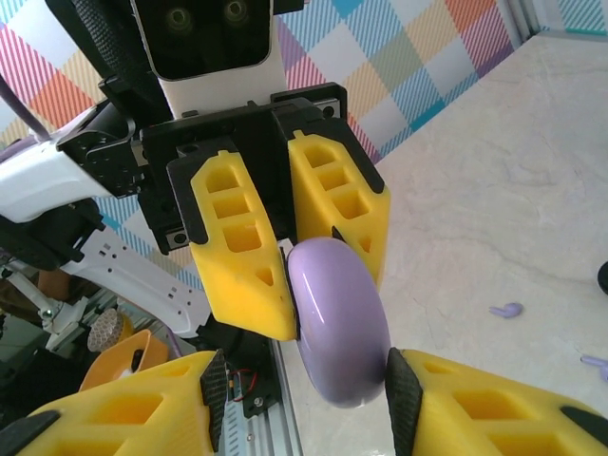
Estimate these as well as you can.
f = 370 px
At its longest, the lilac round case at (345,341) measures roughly four centimetres.
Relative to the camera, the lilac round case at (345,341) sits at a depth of nine centimetres.
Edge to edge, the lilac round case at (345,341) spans two centimetres.
